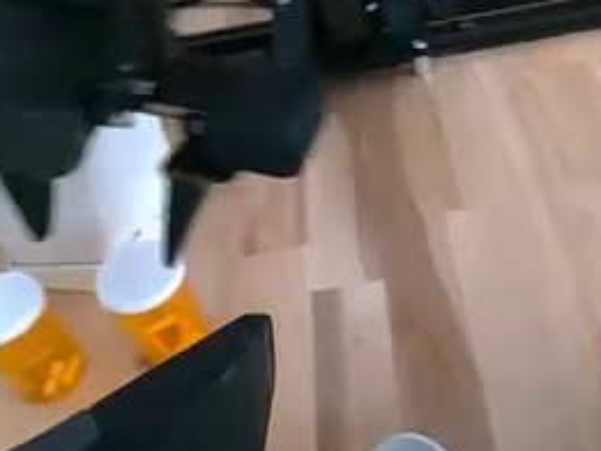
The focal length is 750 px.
range to the point at <427, 166>: 503 mm
extra camera distance the point at <212, 249> compared to the point at <249, 383>: 398 mm
the point at <146, 157>-the point at <224, 143> closer to camera: The point at <224, 143>
the point at <90, 111> distance from viewpoint: 265 mm
depth of the point at <185, 376>: 85 mm
